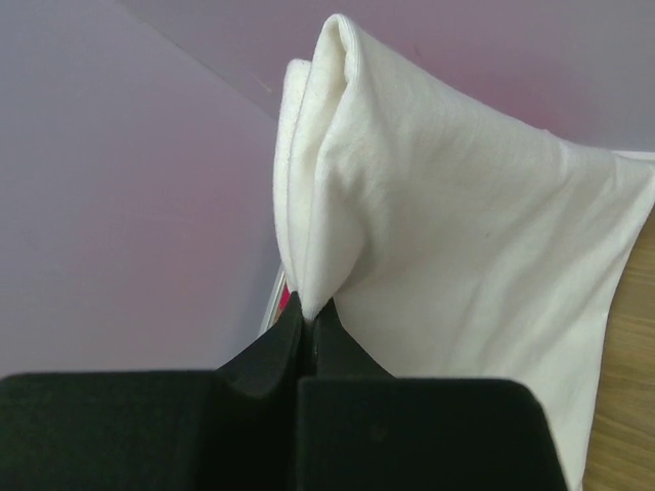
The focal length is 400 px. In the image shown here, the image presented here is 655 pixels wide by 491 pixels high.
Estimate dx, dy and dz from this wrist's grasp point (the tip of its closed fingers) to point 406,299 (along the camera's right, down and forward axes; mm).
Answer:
(42, 4, 39)

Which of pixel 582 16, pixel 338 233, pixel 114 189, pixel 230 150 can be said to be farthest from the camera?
pixel 230 150

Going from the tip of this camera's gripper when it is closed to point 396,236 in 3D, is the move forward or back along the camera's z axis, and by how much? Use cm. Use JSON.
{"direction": "forward", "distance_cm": 1.9}

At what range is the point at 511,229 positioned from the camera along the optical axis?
217 mm

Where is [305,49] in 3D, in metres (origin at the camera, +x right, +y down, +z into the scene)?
(-0.019, -0.154, 0.306)

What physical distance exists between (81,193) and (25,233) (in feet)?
0.164

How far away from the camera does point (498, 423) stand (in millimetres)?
30

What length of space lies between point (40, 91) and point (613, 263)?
0.420m

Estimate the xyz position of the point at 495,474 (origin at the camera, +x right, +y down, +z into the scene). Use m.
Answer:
(0.012, 0.016, 0.028)

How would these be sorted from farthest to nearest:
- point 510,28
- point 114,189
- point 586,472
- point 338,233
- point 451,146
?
point 114,189 > point 586,472 > point 510,28 > point 451,146 > point 338,233

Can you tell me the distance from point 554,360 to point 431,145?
188mm

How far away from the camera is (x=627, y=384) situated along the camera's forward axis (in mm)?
265

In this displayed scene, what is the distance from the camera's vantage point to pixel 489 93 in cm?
27.7

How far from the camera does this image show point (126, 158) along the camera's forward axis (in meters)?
0.345

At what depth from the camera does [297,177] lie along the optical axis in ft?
0.445

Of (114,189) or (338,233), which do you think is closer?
(338,233)

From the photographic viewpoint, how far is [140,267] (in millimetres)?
376

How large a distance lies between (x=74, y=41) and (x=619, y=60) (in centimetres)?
36.1

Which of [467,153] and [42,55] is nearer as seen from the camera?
[467,153]

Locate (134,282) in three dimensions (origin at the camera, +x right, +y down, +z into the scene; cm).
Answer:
(-18.3, 3.0, 37.4)

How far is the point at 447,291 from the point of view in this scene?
0.208m

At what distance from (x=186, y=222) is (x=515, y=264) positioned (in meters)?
0.308

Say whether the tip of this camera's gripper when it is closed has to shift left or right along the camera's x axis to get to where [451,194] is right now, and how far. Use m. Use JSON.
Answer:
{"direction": "right", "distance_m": 0.063}

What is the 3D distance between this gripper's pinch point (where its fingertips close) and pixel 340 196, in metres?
0.040

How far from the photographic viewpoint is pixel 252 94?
0.414 m

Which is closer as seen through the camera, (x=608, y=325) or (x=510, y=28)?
(x=510, y=28)

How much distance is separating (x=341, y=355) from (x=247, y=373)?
0.021 m
